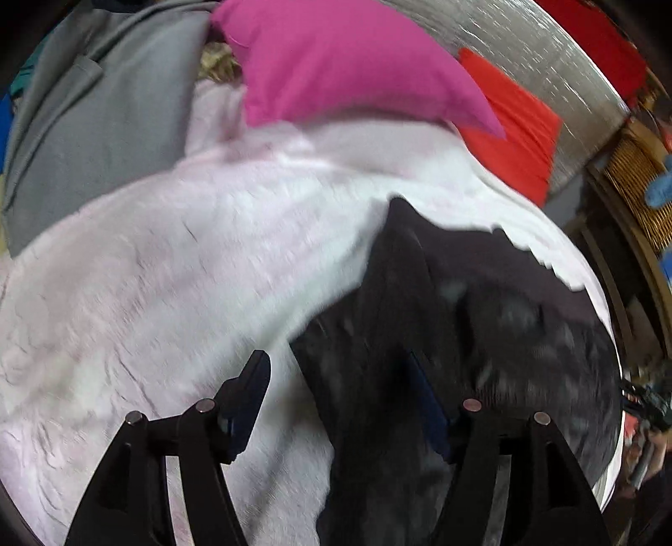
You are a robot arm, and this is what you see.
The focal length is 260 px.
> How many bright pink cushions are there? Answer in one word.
One
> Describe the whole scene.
A pale, wrinkled cover is spread over a surface with a crumpled black garment lying on it. A bright pink cushion, an orange-red item and a grey cloth sit towards the back, with a shiny silvery surface behind them. Black gripper fingers reach in from the bottom of the view.
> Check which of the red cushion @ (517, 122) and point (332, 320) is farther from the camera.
The red cushion @ (517, 122) is farther.
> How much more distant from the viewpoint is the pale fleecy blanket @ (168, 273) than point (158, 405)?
4.6 cm farther.
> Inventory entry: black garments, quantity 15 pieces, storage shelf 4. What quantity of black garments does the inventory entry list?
15 pieces
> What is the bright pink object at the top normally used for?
It is a cushion, normally used for resting or leaning on comfortably.
